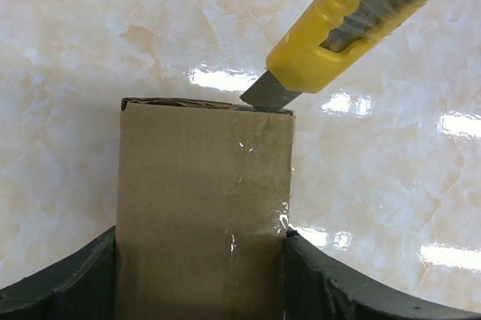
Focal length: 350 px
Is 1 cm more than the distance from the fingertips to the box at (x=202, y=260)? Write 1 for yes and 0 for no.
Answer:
0
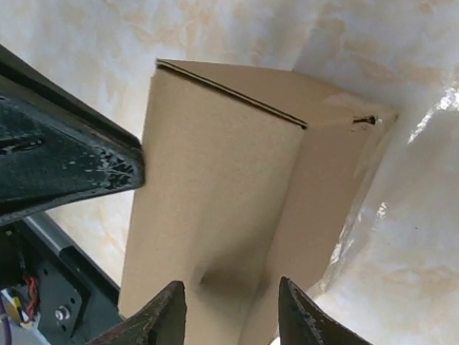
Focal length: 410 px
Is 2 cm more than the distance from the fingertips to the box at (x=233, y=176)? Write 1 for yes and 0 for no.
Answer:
0
